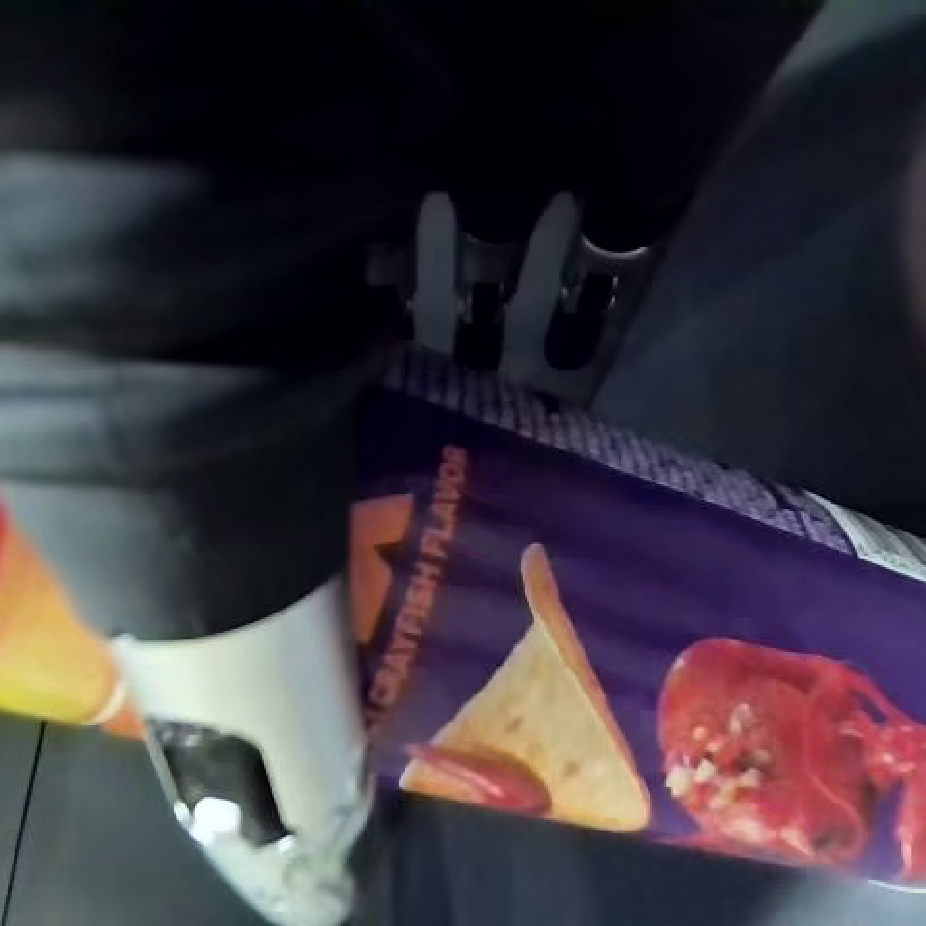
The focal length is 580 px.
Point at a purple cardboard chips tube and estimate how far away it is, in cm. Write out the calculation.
Pixel: (622, 635)
Edges: (651, 837), (727, 469)
Size in the image = √((727 − 651)² + (837 − 469)²) = 376 px
True size ≈ 6.1 cm
Distance from the camera = focal length × true size / size in the image = 580 × 6.1 / 376 = 9.4 cm
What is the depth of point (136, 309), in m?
0.04
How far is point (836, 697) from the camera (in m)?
0.09
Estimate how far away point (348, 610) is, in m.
0.07
